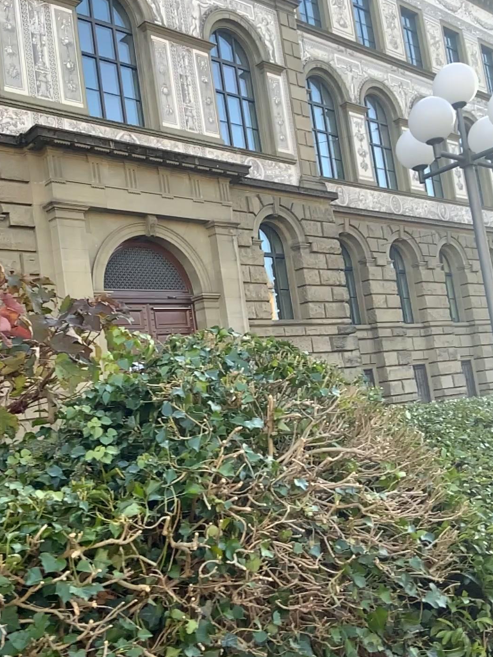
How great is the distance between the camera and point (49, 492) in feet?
7.51

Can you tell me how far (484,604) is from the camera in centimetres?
325

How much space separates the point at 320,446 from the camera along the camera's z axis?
3.00 metres

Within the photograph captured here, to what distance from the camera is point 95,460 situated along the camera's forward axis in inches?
100

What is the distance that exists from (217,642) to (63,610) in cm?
51

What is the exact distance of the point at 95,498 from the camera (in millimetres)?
2406

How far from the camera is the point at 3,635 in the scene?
189cm

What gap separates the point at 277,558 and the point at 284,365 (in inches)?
40.7

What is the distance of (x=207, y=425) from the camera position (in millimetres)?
2670

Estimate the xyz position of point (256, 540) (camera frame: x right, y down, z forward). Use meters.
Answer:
(0.03, 0.70, 2.46)

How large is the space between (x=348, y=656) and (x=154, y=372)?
1.25 m

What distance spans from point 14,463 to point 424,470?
1.74 meters

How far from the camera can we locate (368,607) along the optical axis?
8.98 feet

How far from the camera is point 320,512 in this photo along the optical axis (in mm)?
2715

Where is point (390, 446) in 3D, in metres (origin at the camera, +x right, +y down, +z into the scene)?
(0.62, 0.51, 3.23)

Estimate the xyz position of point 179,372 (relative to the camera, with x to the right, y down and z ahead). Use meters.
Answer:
(-0.26, 0.17, 2.89)
